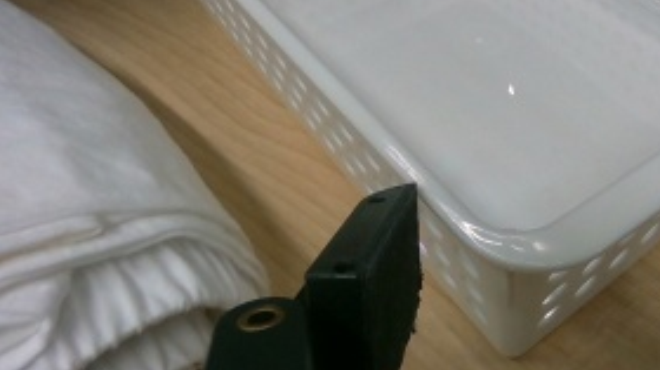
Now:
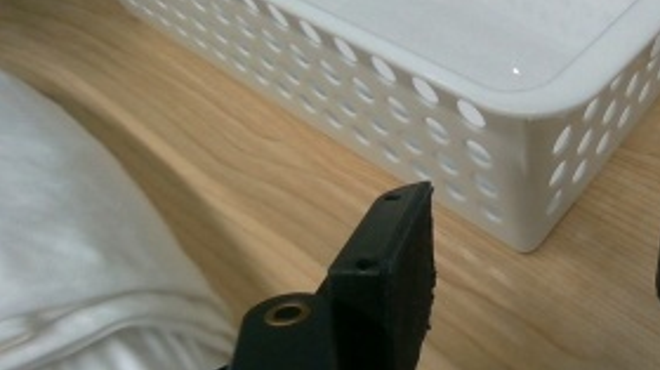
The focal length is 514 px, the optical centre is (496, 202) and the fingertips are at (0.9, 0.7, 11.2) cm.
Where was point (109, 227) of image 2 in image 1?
[157, 158]
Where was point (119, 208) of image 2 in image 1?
[162, 146]
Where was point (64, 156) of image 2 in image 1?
[112, 98]
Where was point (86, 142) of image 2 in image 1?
[125, 91]
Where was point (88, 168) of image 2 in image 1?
[132, 111]
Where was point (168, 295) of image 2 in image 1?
[209, 221]
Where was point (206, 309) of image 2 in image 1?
[238, 241]
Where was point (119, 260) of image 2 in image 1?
[167, 184]
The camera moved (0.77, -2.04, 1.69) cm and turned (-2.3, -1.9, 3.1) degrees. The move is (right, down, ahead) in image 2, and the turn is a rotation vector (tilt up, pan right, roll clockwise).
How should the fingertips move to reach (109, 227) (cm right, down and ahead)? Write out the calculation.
Same point in image 1: (157, 158)
Lens distortion: small
With the camera's turn undone = (157, 158) rotated by (2.3, 1.9, -3.1) degrees = (177, 156)
Shift in y = 156 - 227 = -71 px
Pixels from centre = 156 - 202 = -46 px
Depth = (focal length * move down - pixels from centre * move ahead) / shift = (514 * (-2.04) - (-46) * 1.69) / (-71) = (-1048.56 - (-77.74)) / (-71) = -970.82 / (-71) = 13.7 cm
Right of the camera = (x - centre x) * depth / focal length = (109 - 496) * 13.7 / 514 = -10.3 cm
Down from the camera = (y - centre y) * depth / focal length = (227 - 202) * 13.7 / 514 = 0.7 cm
From the fingertips = (right, down, depth) - fingertips = (-10.3, 0.7, 13.7) - (0.9, 0.7, 11.2) = (-11.2, 0.0, 2.5) cm
Would the fingertips close on that exact spot? no
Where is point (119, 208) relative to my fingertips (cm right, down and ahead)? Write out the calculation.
Same point in image 1: (162, 146)
Lens distortion: small
With the camera's turn undone = (162, 146) rotated by (2.3, 1.9, -3.1) degrees = (181, 144)
Shift in y = 144 - 208 = -64 px
Pixels from centre = 144 - 202 = -58 px
Depth = (focal length * move down - pixels from centre * move ahead) / shift = (514 * (-2.04) - (-58) * 1.69) / (-64) = (-1048.56 - (-98.02)) / (-64) = -950.54 / (-64) = 14.9 cm
Right of the camera ≈ -11.1 cm
Down from the camera ≈ 0.2 cm
From the fingertips = (right, down, depth) - fingertips = (-11.1, 0.2, 14.9) - (0.9, 0.7, 11.2) = (-12.0, -0.5, 3.7) cm
Would the fingertips close on that exact spot? no
